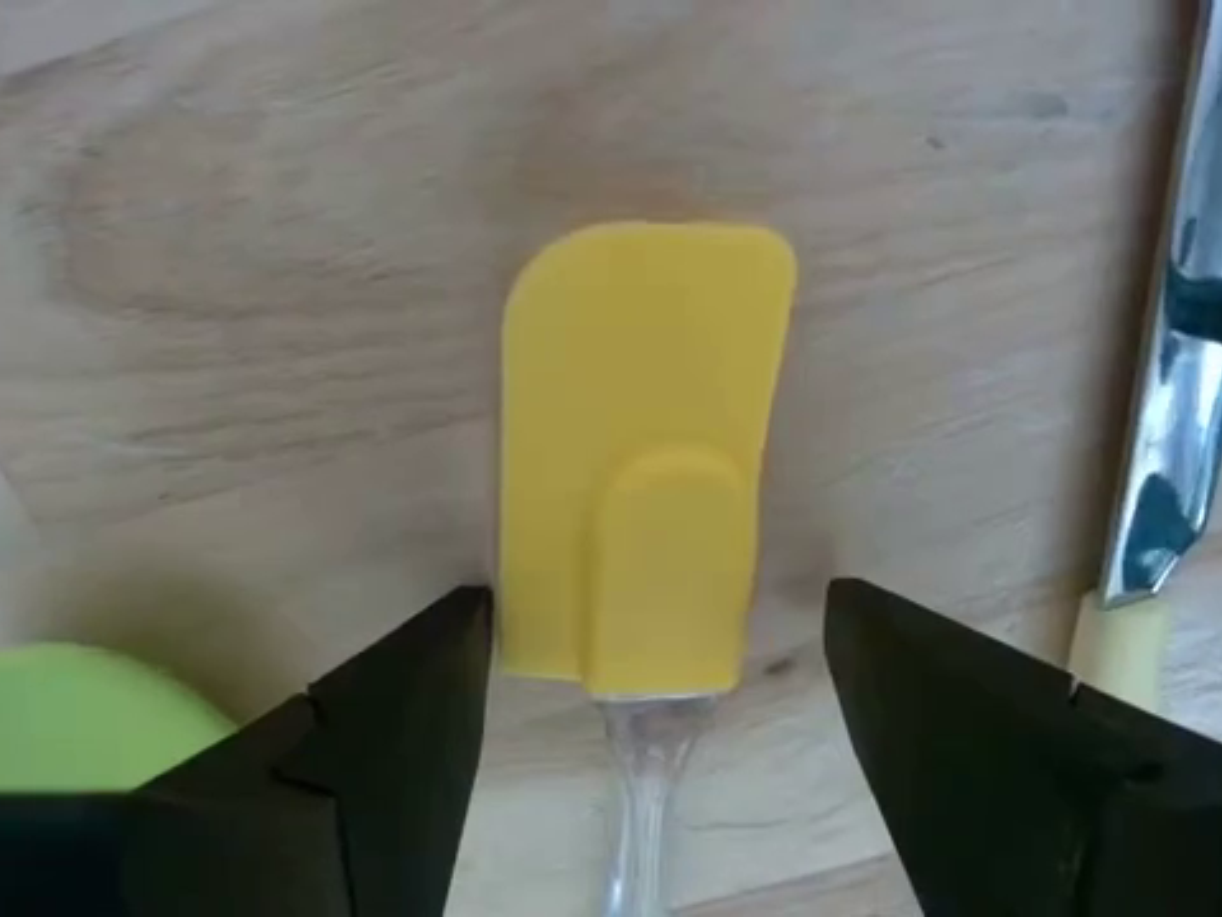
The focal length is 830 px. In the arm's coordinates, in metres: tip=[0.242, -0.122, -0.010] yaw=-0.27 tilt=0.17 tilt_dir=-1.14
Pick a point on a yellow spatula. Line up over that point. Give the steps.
Yellow spatula: pixel (647, 459)
Spot straight below the gripper: (648, 610)
Gap right in the picture ≈ -0.002 m
Gap up in the picture ≈ 0.027 m
Picture right, in the arm's axes = (cos(yaw), sin(yaw)) = (cos(-0.27), sin(-0.27)) = (0.964, -0.267)
Picture up, in the arm's axes = (-sin(yaw), cos(yaw)) = (0.267, 0.964)
Move = gap right × picture right + gap up × picture up = -0.002 × (0.964, -0.267) + 0.027 × (0.267, 0.964) = (0.005, 0.027) m
Goal = tip + move = (0.242, -0.122) + (0.005, 0.027) = (0.247, -0.095) m
Length of the move = √(0.005² + 0.027²) = 0.027 m
Lined up already (within 0.02 m)? 0.027 ≥ 0.02, so no
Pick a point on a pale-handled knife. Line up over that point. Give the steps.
Pale-handled knife: pixel (1190, 334)
Spot straight below the gripper: (648, 610)
Gap right in the picture ≈ 0.058 m
Gap up in the picture ≈ 0.039 m
Picture right, in the arm's axes = (cos(yaw), sin(yaw)) = (cos(-0.27), sin(-0.27)) = (0.964, -0.267)
Picture up, in the arm's axes = (-sin(yaw), cos(yaw)) = (0.267, 0.964)
Move = gap right × picture right + gap up × picture up = 0.058 × (0.964, -0.267) + 0.039 × (0.267, 0.964) = (0.066, 0.022) m
Goal = tip + move = (0.242, -0.122) + (0.066, 0.022) = (0.308, -0.100) m
Length of the move = √(0.066² + 0.022²) = 0.070 m
Lined up already (within 0.02 m)? 0.070 ≥ 0.02, so no
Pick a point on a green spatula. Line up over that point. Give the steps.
Green spatula: pixel (59, 722)
Spot straight below the gripper: (648, 610)
Gap right in the picture ≈ -0.071 m
Gap up in the picture ≈ -0.004 m
Picture right, in the arm's axes = (cos(yaw), sin(yaw)) = (cos(-0.27), sin(-0.27)) = (0.964, -0.267)
Picture up, in the arm's axes = (-sin(yaw), cos(yaw)) = (0.267, 0.964)
Move = gap right × picture right + gap up × picture up = -0.071 × (0.964, -0.267) + (-0.004) × (0.267, 0.964) = (-0.070, 0.015) m
Goal = tip + move = (0.242, -0.122) + (-0.070, 0.015) = (0.172, -0.107) m
Length of the move = √((-0.070)² + 0.015²) = 0.072 m
Lined up already (within 0.02 m)? 0.072 ≥ 0.02, so no
